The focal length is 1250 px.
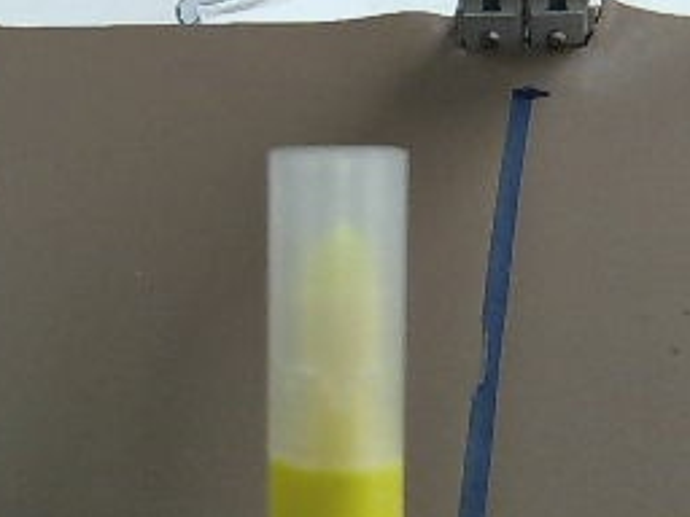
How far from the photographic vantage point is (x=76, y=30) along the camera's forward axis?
0.73 m

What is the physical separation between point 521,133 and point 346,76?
4.03 inches

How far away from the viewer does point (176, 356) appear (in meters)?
0.56

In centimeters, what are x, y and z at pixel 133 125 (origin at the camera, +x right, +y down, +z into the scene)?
(-11.4, -7.2, 66.4)

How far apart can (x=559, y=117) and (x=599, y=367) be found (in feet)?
0.49

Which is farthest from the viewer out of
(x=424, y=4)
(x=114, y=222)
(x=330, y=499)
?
(x=424, y=4)

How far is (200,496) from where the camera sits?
1.658ft

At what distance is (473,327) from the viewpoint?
545 millimetres

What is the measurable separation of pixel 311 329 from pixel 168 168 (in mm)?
537

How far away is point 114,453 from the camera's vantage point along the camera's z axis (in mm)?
524

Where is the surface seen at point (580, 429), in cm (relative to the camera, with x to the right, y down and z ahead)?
(9.3, 6.8, 50.5)

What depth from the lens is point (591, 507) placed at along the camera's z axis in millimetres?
482

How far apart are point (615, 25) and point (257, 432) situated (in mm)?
296

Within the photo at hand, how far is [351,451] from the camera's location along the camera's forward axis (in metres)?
0.11

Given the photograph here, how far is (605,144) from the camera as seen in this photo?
0.61 m

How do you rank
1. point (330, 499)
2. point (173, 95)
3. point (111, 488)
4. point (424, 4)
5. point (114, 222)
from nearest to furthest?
point (330, 499) → point (111, 488) → point (114, 222) → point (173, 95) → point (424, 4)

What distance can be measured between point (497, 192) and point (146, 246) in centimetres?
16.9

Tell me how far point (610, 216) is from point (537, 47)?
11.8 centimetres

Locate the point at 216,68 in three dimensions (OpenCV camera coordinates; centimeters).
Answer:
(-7.1, -10.5, 68.5)

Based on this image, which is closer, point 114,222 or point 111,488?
point 111,488

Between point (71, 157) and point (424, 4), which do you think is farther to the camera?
point (424, 4)

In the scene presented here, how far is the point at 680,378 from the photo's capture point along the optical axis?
51.6 cm

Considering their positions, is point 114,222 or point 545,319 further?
point 114,222
